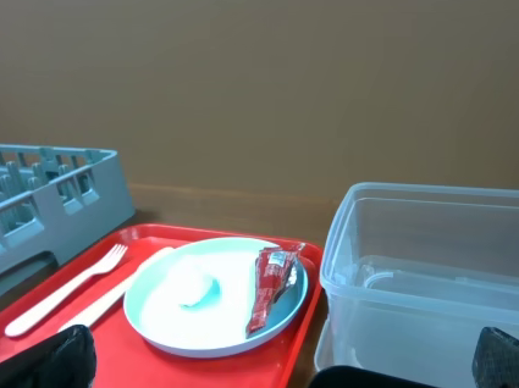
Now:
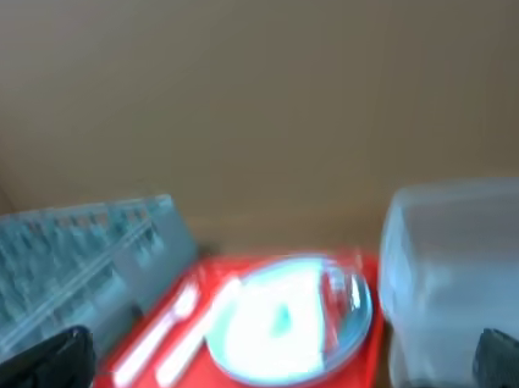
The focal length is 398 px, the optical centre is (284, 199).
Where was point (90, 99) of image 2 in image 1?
[50, 31]
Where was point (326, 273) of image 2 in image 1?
[266, 255]
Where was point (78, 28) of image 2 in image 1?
out of view
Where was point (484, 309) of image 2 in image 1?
[416, 310]
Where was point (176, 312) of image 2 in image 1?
[97, 269]
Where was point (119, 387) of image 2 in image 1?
[12, 333]
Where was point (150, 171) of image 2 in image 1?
[100, 124]
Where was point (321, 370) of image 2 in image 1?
[243, 342]
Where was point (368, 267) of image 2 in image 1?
[311, 256]
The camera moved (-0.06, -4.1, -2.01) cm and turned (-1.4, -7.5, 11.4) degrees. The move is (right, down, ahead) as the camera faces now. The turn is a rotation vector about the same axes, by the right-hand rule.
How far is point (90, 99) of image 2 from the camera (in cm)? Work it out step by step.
In image 1: (50, 31)
Lens distortion: small
Without the rotation = (50, 31) rotated by (1.4, 7.5, -11.4) degrees = (87, 73)
Parallax in y = 73 - 99 = -26 px
Pixels from centre = 73 - 199 = -126 px
Depth = (focal length * move down - pixels from centre * move ahead) / parallax = (398 * (-4.1) - (-126) * (-2.01)) / (-26) = (-1631.8 - 253.26) / (-26) = -1885.06 / (-26) = 72.5 cm
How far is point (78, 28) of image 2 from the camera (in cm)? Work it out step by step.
In image 1: out of view, so can't triangulate
Estimated depth ~ 66.2 cm
